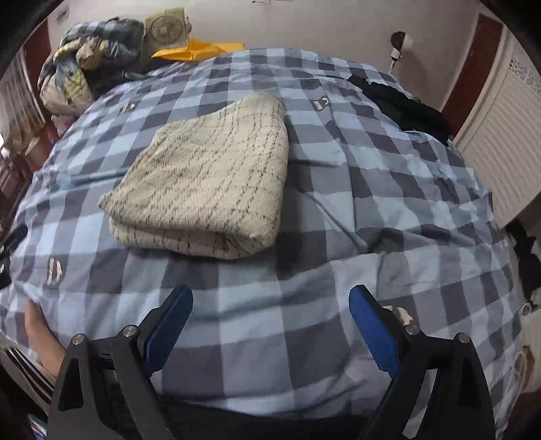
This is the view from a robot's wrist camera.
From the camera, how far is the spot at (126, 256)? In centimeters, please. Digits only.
25.6
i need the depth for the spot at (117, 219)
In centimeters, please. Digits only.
22.0
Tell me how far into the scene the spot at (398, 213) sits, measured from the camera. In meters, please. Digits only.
0.329
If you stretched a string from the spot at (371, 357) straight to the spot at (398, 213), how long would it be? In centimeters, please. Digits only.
25.2
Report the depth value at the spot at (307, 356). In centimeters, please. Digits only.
21.1
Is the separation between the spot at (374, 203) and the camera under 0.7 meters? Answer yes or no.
yes
